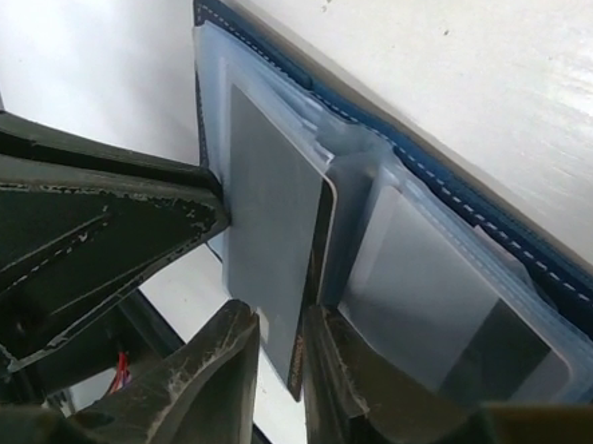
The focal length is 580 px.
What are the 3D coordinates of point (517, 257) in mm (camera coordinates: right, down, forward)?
(44, 7, 115)

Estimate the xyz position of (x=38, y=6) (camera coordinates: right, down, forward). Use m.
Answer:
(-0.153, -0.128, 0.343)

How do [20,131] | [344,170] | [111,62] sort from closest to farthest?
1. [344,170]
2. [20,131]
3. [111,62]

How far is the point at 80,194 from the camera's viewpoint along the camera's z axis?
16.7 cm

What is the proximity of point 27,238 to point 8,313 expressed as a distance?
0.026 metres

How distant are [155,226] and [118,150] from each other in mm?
32

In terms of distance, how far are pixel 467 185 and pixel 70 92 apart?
0.953 feet

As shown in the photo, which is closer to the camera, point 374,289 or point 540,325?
point 540,325

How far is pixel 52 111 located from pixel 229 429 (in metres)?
0.345

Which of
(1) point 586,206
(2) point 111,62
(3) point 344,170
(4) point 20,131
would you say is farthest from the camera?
(2) point 111,62

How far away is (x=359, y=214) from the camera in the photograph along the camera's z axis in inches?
5.69

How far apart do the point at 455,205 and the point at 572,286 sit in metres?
0.029

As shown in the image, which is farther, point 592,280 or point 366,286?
point 366,286

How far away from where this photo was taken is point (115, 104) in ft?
0.942

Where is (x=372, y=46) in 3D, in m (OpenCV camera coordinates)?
(0.018, -0.041, 0.136)

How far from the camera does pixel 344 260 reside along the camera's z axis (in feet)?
0.504

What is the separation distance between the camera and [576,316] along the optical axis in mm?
108

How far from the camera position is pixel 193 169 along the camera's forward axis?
0.653 feet

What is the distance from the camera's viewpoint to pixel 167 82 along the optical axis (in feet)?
0.757

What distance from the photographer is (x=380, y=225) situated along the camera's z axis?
140mm

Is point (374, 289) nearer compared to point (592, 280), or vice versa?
point (592, 280)

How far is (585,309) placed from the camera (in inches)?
4.19

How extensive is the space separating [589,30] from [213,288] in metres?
0.197
